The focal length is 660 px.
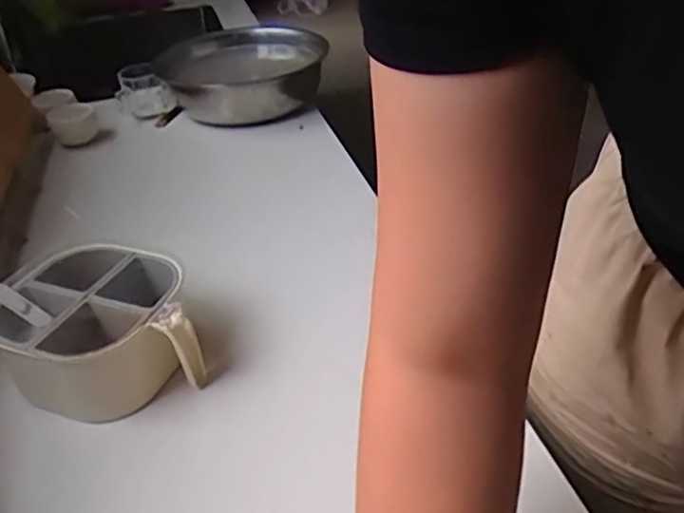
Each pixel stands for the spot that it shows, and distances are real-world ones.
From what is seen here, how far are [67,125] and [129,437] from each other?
0.583m

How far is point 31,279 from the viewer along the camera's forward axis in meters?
0.583

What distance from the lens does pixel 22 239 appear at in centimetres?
78.6

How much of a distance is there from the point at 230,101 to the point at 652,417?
0.713m

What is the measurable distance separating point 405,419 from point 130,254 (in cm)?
37.9

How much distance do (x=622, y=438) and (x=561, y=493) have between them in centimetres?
7.8

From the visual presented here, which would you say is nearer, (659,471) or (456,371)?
(456,371)

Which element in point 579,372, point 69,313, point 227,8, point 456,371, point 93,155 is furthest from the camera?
point 227,8

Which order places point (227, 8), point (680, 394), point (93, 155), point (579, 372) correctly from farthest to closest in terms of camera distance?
point (227, 8)
point (93, 155)
point (579, 372)
point (680, 394)

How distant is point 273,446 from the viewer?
0.590 meters

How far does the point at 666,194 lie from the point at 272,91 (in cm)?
65.3

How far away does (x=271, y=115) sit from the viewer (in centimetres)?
97.0

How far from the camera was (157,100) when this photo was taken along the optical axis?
40.98 inches

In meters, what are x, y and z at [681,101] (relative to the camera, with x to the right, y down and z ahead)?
(0.208, -0.095, 0.402)

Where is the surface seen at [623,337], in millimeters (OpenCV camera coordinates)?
(190, 55, 444)

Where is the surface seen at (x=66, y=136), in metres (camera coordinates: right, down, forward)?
(-0.394, -0.172, 0.940)

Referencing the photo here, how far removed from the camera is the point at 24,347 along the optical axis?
0.514m

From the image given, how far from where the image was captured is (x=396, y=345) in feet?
1.072

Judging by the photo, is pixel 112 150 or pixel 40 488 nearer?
pixel 40 488

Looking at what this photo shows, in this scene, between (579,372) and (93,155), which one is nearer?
(579,372)

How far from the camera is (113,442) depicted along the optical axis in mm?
529

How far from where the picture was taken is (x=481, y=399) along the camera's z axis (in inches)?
12.44

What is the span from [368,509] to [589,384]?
0.236 m
